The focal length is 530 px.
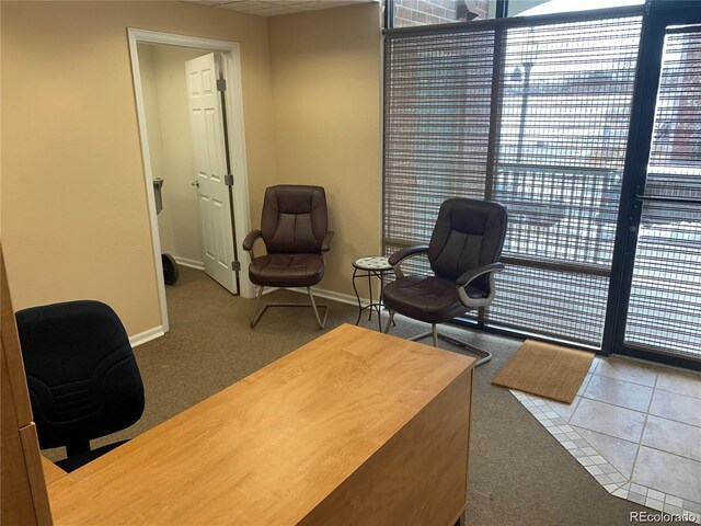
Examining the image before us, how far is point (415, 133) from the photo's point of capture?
4000 mm

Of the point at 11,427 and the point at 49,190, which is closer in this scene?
the point at 11,427

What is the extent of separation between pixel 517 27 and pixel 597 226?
1.38 m

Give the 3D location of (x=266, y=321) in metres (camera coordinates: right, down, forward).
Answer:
(-0.68, 0.47, 4.25)

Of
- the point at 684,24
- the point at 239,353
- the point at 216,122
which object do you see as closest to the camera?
the point at 684,24

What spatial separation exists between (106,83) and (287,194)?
1.55 m

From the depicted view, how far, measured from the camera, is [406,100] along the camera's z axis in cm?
398

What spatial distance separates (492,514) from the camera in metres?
2.17

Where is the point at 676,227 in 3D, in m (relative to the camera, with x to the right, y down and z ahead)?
(1.96, -0.21, 3.18)

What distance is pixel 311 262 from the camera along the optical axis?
4137 mm

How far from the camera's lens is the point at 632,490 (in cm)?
230

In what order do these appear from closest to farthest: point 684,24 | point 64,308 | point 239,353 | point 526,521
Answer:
point 64,308 < point 526,521 < point 684,24 < point 239,353

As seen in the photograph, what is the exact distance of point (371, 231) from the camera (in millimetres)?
4387

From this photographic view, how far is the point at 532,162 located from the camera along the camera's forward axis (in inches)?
139

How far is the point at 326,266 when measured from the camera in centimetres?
480

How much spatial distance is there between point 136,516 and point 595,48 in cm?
338

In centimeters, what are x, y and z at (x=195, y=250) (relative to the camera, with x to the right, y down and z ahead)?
(-169, -14, 573)

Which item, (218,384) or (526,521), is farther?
(218,384)

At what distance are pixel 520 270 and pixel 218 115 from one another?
9.10 feet

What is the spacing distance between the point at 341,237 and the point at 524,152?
171cm

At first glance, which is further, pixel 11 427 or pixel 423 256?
pixel 423 256

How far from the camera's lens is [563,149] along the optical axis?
3414 mm

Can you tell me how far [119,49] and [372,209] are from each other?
2.14 metres
